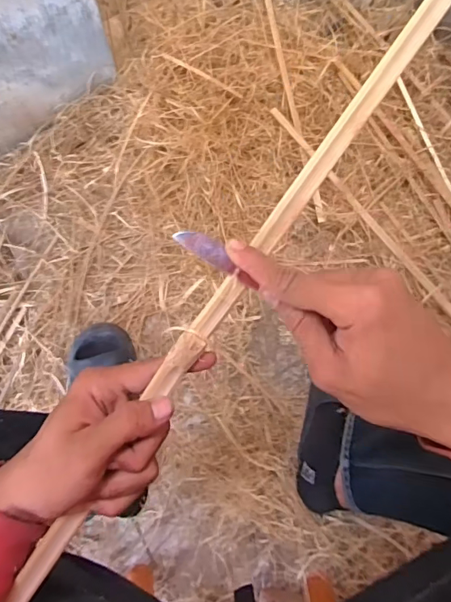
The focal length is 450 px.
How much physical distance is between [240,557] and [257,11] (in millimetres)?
1033

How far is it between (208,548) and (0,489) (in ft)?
1.936

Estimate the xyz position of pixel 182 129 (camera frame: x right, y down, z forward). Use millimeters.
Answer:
(-91, -367, 894)

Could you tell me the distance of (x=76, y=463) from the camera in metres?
0.296

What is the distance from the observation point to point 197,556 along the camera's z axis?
82.9 cm

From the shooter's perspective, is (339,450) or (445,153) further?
(445,153)

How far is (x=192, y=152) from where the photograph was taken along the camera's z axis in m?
0.911

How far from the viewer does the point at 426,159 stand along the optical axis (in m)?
0.901

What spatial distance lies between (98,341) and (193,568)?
0.391m

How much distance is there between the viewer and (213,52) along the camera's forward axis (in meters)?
0.880

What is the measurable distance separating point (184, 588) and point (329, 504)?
0.276 m

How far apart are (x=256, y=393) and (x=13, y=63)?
2.318 ft

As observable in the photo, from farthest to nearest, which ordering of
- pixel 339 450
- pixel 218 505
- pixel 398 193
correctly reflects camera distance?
pixel 398 193 > pixel 218 505 > pixel 339 450

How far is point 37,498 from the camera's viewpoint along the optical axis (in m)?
0.305

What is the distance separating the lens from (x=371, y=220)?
0.860 m

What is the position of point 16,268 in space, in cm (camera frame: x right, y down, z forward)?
(-42.1, -7.3, 87.4)

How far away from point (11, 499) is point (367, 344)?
24.6cm

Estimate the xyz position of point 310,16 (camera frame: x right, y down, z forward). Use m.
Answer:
(0.191, -0.641, 0.921)

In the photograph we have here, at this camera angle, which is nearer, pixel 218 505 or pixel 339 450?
pixel 339 450

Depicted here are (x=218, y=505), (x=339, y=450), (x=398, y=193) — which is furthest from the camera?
(x=398, y=193)

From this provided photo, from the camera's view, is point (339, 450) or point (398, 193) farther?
point (398, 193)

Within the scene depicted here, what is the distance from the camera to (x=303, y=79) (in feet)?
2.974

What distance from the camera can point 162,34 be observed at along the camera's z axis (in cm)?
89.8
